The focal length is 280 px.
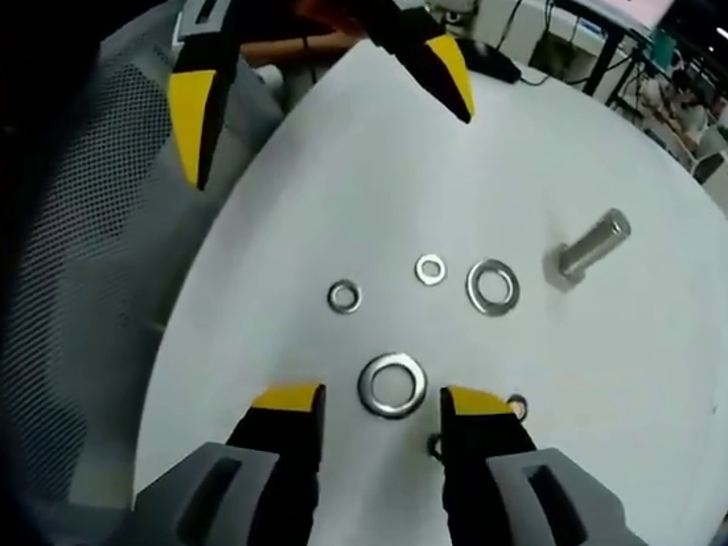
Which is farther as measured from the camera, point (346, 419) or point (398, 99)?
point (398, 99)

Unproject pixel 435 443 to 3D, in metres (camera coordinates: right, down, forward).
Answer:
(0.036, 0.088, 0.122)

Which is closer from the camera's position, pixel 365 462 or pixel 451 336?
pixel 365 462

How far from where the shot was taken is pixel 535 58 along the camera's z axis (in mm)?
1303

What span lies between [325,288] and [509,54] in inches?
80.29

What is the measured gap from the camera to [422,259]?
0.536 ft

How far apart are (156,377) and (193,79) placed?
16.6 cm

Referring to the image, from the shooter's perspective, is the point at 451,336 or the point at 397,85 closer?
the point at 451,336

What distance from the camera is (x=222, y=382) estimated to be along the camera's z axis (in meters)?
0.14

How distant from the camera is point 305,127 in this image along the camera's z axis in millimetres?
214

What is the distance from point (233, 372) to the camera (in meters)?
0.14

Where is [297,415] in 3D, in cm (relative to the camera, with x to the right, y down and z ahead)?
(-2.2, 4.7, 8.2)

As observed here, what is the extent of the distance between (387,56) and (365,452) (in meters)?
0.40

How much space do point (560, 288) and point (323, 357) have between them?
0.16 m

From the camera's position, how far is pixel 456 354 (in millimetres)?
142

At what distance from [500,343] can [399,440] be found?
7.7cm

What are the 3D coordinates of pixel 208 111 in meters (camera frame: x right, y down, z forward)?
(-0.058, -0.059, 0.080)

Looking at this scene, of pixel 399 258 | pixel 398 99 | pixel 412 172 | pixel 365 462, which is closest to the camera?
pixel 365 462

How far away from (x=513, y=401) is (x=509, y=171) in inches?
6.74

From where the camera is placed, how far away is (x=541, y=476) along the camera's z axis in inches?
1.80

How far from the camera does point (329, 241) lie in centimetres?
16.9

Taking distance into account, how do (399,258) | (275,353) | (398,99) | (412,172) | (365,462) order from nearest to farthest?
(365,462), (275,353), (399,258), (412,172), (398,99)

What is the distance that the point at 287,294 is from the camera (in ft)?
0.51
